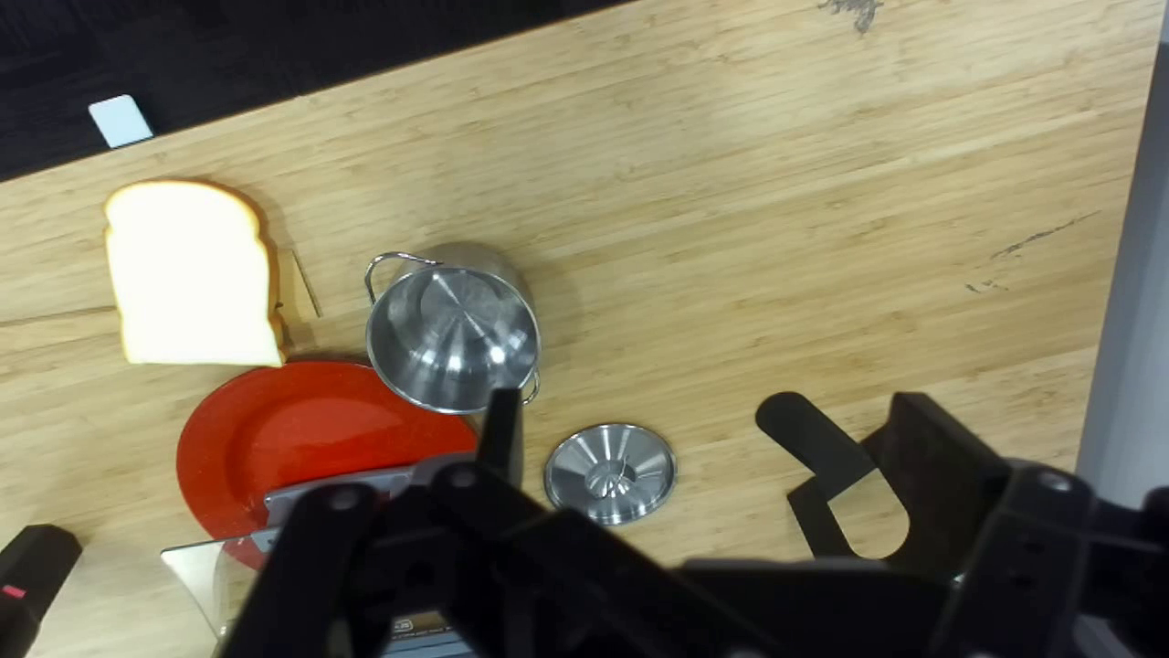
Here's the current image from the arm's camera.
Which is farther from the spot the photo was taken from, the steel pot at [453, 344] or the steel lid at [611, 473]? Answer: The steel lid
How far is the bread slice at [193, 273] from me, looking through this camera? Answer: Roughly 47.2 centimeters
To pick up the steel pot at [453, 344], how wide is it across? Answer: Roughly 12.1 centimeters
